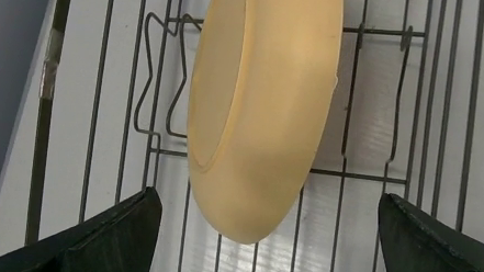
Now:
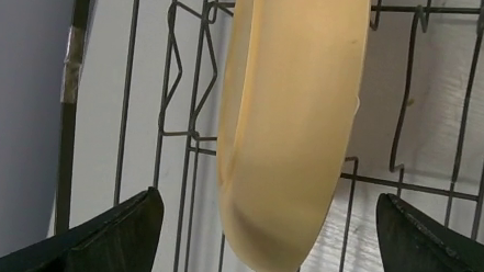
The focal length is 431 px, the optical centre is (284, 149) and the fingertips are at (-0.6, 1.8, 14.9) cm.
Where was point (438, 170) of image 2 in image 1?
[372, 162]
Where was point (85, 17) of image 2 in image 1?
[64, 21]
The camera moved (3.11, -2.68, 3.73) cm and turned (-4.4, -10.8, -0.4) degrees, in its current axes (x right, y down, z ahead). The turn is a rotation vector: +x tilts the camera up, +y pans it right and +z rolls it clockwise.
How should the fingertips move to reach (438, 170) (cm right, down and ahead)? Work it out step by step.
Same point in image 1: (372, 162)
Lens distortion: small
Without the rotation = (372, 162) rotated by (4.4, 10.8, 0.4) degrees = (461, 130)
Disparity in y = 130 - 170 = -40 px
Pixels from centre = 130 - 149 = -19 px
Depth = (focal length × move down - pixels from centre × move ahead) / disparity = (431 × (-2.68) - (-19) × 3.73) / (-40) = (-1155.08 - (-70.87)) / (-40) = -1084.21 / (-40) = 27.1 cm
Right of the camera = (x - centre x) × depth / focal length = (438 - 284) × 27.1 / 431 = 9.7 cm
Down from the camera = (y - centre y) × depth / focal length = (170 - 149) × 27.1 / 431 = 1.3 cm
Offset = (right, down, depth) - fingertips = (9.7, 1.3, 27.1) - (-0.6, 1.8, 14.9) = (10.3, -0.5, 12.2) cm
Between the fingers? no
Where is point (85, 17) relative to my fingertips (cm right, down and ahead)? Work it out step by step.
Same point in image 1: (64, 21)
Lens distortion: small
Without the rotation = (64, 21) rotated by (4.4, 10.8, 0.4) degrees = (155, -6)
Disparity in x = 155 - 85 = 70 px
Pixels from centre = 155 - 284 = -129 px
Depth = (focal length × move right - pixels from centre × move ahead) / disparity = (431 × 3.11 - (-129) × 3.73) / 70 = (1340.41 - (-481.17)) / 70 = 1821.58 / 70 = 26.0 cm
Right of the camera ≈ -12.2 cm
Down from the camera ≈ -8.1 cm
Offset = (right, down, depth) - fingertips = (-12.2, -8.1, 26.0) - (-0.6, 1.8, 14.9) = (-11.6, -9.9, 11.1) cm
Between the fingers? no
